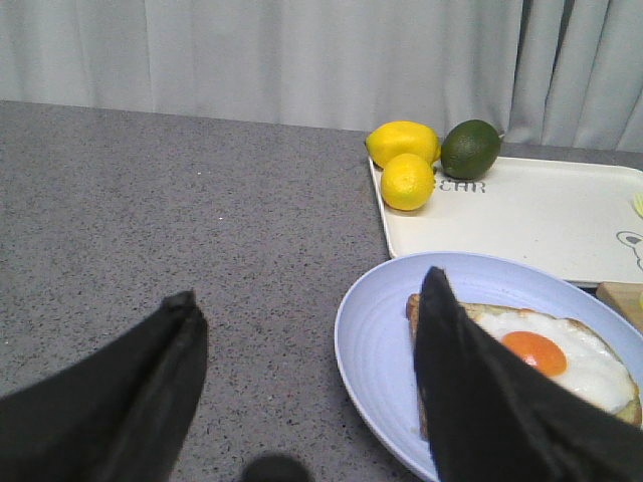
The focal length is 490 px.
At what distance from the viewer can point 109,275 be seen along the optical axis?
40.8 centimetres

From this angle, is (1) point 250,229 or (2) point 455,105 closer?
(1) point 250,229

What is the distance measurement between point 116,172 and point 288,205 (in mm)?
203

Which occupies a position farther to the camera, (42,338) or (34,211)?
(34,211)

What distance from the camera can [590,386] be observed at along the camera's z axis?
30.6 cm

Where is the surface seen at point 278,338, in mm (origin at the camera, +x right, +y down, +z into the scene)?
(-32, 89, 364)

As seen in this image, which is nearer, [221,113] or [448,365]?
[448,365]

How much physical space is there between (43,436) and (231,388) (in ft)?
0.907

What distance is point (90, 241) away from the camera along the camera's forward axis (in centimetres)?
44.7

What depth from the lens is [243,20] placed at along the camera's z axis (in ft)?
2.163

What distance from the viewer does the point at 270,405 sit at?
31.5 centimetres

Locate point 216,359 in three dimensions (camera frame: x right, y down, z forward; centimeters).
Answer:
(-7.3, 9.8, 34.2)

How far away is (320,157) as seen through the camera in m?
0.649

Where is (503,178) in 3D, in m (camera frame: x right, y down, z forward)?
(0.234, -0.052, 0.639)

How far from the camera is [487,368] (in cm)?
8.5

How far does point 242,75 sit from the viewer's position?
2.286ft

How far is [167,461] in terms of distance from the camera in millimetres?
93

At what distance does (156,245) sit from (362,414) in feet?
0.847

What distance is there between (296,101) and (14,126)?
0.373 m

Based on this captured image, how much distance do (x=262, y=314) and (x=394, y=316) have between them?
0.338 feet

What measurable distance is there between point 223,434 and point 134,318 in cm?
12.2

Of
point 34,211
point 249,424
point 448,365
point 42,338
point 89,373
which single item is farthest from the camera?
point 34,211

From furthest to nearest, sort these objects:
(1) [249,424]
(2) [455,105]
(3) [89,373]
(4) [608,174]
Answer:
(2) [455,105] → (4) [608,174] → (1) [249,424] → (3) [89,373]
